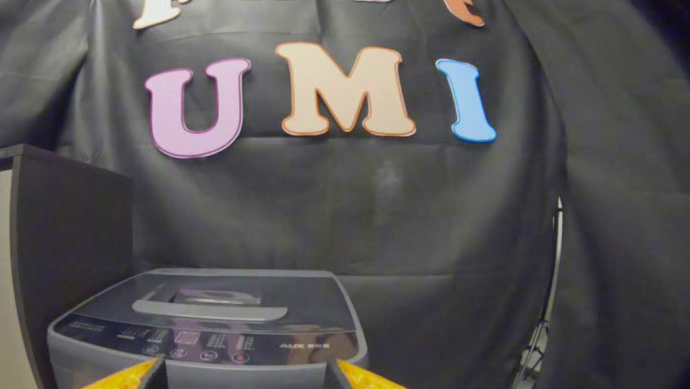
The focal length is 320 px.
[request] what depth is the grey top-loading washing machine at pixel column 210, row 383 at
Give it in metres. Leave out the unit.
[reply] 0.190
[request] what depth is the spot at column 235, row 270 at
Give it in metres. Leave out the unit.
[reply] 0.580
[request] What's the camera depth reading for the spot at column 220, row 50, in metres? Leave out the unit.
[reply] 0.760
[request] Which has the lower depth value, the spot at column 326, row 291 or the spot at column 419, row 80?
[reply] spot at column 326, row 291
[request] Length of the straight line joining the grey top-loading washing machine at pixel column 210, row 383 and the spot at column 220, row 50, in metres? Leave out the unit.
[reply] 0.873
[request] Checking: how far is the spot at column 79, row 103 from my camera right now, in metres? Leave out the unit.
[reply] 0.680
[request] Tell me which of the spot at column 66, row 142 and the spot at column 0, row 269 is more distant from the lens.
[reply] spot at column 66, row 142
